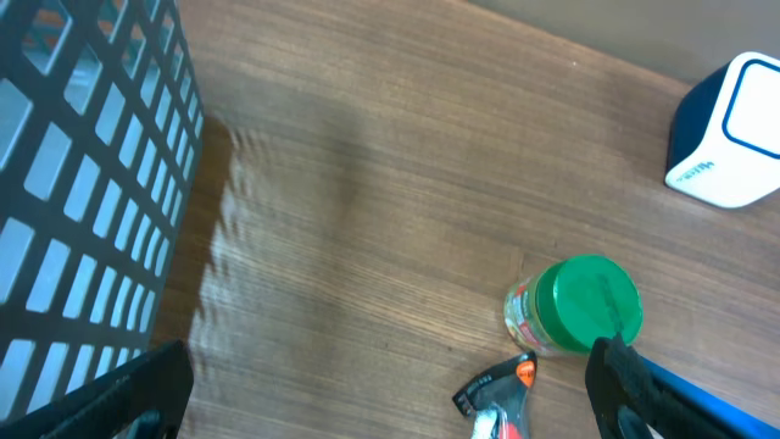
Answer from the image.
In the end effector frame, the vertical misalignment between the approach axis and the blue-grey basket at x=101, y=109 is 4.1 cm up.
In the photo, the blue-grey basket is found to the left of the gripper.
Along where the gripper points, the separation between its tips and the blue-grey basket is 10.0 cm.
